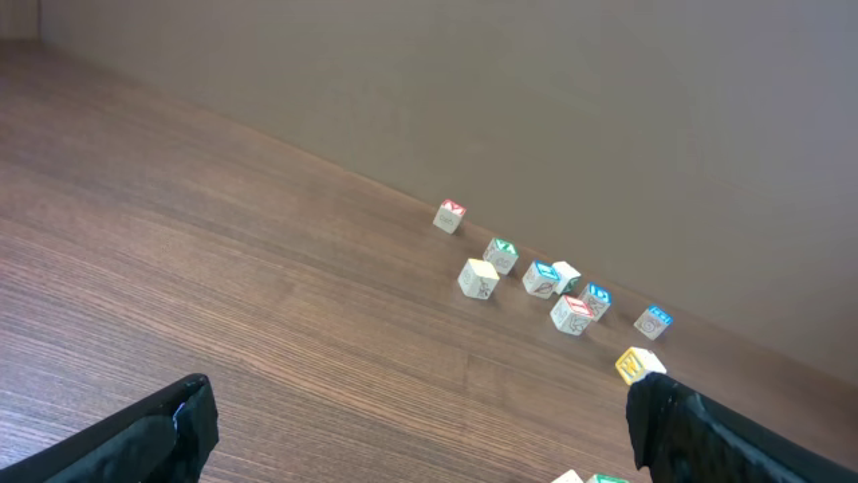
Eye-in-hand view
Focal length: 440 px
Suppose the pale cube at (x=477, y=277) is centered in the frame; which way should the camera turn to center the yellow-faced cube at (x=638, y=362) instead, right or left?
(a) left (b) right
(b)
Mirror the photo across its vertical centre line. From the pale cube at (x=477, y=277), which way is the yellow-faced cube at (x=638, y=362) now, left or right?
(a) right (b) left
(b)
Turn the image a quarter turn anticlockwise: which of the pale cube at (x=477, y=277) or the yellow-faced cube at (x=638, y=362) is then nearer the left-hand edge?
(a) the pale cube (b) the yellow-faced cube
(a)
